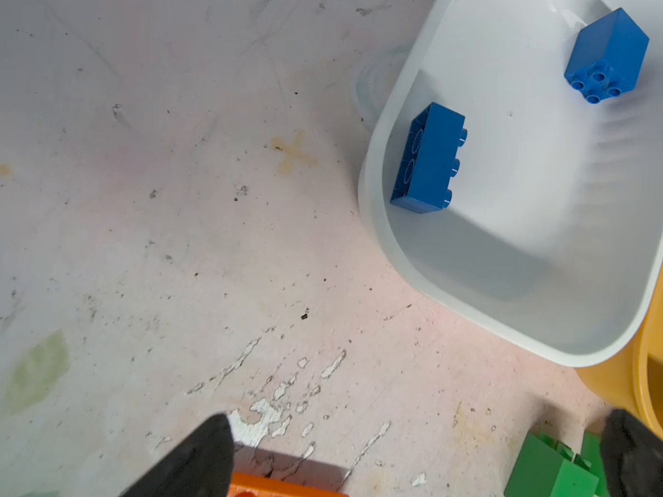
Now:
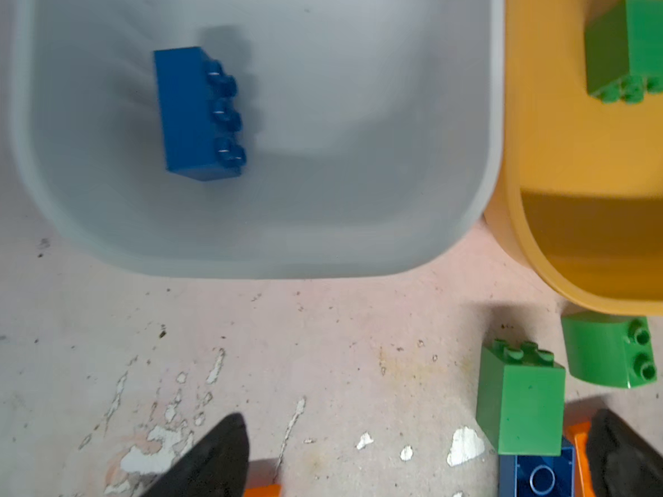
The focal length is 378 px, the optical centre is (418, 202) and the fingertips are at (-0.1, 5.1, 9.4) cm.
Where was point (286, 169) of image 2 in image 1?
[455, 227]
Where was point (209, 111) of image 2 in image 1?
[450, 166]
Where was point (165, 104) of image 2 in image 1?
[420, 145]
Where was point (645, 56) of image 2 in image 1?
out of view
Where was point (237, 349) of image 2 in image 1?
[356, 357]
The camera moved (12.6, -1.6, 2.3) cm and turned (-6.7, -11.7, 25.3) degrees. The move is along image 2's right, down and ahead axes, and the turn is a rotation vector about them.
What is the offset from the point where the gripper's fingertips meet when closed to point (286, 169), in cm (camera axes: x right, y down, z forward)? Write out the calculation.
Same point in image 1: (455, 227)
Lens distortion: small
Corrected for the turn = (455, 227) rotated by (6.7, 11.7, -25.3) degrees = (531, 148)
Shift in x = 531 − 286 = 245 px
Pixels from centre = 531 − 418 = 113 px
Depth = (focal length × move right − pixels from centre × move ahead) / shift = (378 × 12.6 − 113 × 2.3) / 245 = (4762.8 − 259.9) / 245 = 4502.9 / 245 = 18.4 cm
Right of the camera = (x − centre x) × depth / focal length = (286 − 418) × 18.4 / 378 = -6.4 cm
Down from the camera = (y − centre y) × depth / focal length = (169 − 202) × 18.4 / 378 = -1.6 cm
From the fingertips = (right, down, depth) − fingertips = (-6.4, -1.6, 18.4) − (-0.1, 5.1, 9.4) = (-6.3, -6.7, 9.0) cm
Is that point where the fingertips would close? no
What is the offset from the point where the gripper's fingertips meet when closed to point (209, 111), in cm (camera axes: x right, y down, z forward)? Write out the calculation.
Same point in image 1: (450, 166)
Lens distortion: small
Corrected for the turn = (450, 166) rotated by (6.7, 11.7, -25.3) degrees = (499, 92)
Shift in x = 499 − 209 = 290 px
Pixels from centre = 499 − 418 = 81 px
Depth = (focal length × move right − pixels from centre × move ahead) / shift = (378 × 12.6 − 81 × 2.3) / 290 = (4762.8 − 186.3) / 290 = 4576.5 / 290 = 15.8 cm
Right of the camera ≈ -8.7 cm
Down from the camera ≈ -3.6 cm
From the fingertips = (right, down, depth) − fingertips = (-8.7, -3.6, 15.8) − (-0.1, 5.1, 9.4) = (-8.6, -8.7, 6.4) cm
Is that point where the fingertips would close? no
